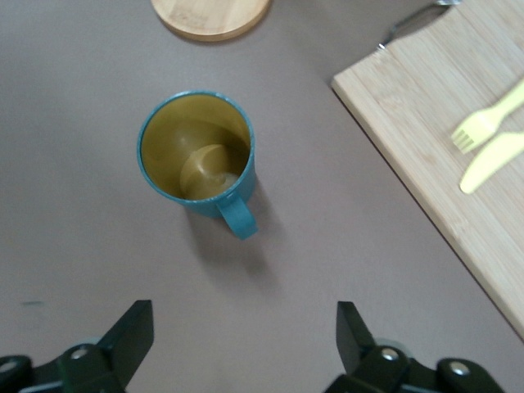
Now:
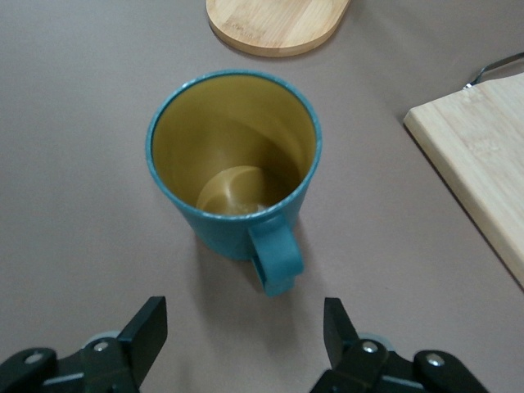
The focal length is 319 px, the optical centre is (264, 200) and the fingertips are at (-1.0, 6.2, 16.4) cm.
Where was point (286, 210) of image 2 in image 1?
[239, 187]
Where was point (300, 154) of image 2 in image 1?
[246, 137]
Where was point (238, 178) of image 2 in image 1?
[207, 156]
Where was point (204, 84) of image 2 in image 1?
[168, 105]
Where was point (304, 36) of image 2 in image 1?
[242, 17]
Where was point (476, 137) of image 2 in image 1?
[385, 94]
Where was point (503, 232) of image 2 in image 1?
[404, 168]
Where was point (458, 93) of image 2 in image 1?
[371, 56]
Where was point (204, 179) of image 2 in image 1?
[181, 162]
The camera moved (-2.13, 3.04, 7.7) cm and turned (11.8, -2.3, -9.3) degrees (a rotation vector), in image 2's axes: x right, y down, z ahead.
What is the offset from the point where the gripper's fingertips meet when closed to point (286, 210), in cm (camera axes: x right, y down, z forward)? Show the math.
Match in image 1: (239, 187)
Lens distortion: small
Without the rotation = (239, 187) rotated by (-11.8, 2.3, 9.3) degrees = (249, 250)
Shift in y = 250 - 210 = 40 px
Pixels from centre = 250 - 200 = 50 px
Depth = (focal length * move down - pixels from centre * move ahead) / shift = (319 * 3.04 - 50 * 7.7) / 40 = (969.76 - 385) / 40 = 584.76 / 40 = 14.6 cm
Right of the camera = (x - centre x) * depth / focal length = (286 - 264) * 14.6 / 319 = 1.0 cm
Down from the camera = (y - centre y) * depth / focal length = (210 - 200) * 14.6 / 319 = 0.5 cm
Offset = (right, down, depth) - fingertips = (1.0, 0.5, 14.6) - (-1.0, 6.2, 16.4) = (2.0, -5.7, -1.8) cm
Between the fingers? no
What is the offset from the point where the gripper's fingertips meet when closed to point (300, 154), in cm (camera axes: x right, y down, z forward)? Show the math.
Match in image 1: (246, 137)
Lens distortion: small
Without the rotation = (246, 137) rotated by (-11.8, 2.3, 9.3) degrees = (264, 202)
Shift in y = 202 - 154 = 48 px
Pixels from centre = 202 - 200 = 2 px
Depth = (focal length * move down - pixels from centre * move ahead) / shift = (319 * 3.04 - 2 * 7.7) / 48 = (969.76 - 15.4) / 48 = 954.36 / 48 = 19.9 cm
Right of the camera = (x - centre x) * depth / focal length = (300 - 264) * 19.9 / 319 = 2.2 cm
Down from the camera = (y - centre y) * depth / focal length = (154 - 200) * 19.9 / 319 = -2.9 cm
Offset = (right, down, depth) - fingertips = (2.2, -2.9, 19.9) - (-1.0, 6.2, 16.4) = (3.2, -9.1, 3.5) cm
Between the fingers? no
